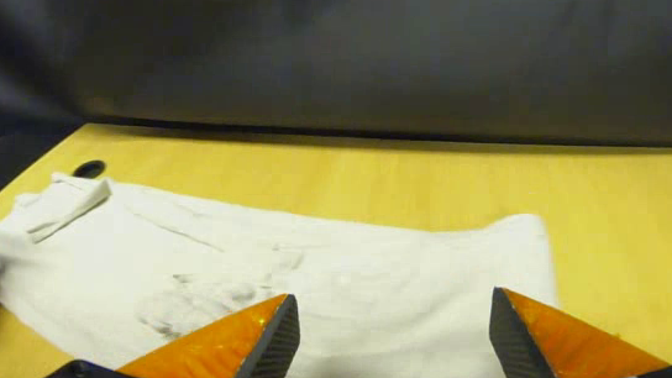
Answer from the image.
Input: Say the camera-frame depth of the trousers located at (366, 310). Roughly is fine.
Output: Approximately 306 millimeters
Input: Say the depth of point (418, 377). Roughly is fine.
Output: Approximately 251 millimeters
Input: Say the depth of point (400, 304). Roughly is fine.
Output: Approximately 307 millimeters
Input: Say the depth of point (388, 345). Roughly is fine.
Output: Approximately 277 millimeters
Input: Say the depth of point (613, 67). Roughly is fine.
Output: Approximately 334 millimeters
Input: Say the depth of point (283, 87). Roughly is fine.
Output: Approximately 433 millimeters
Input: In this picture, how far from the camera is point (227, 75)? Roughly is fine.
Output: Approximately 433 millimeters
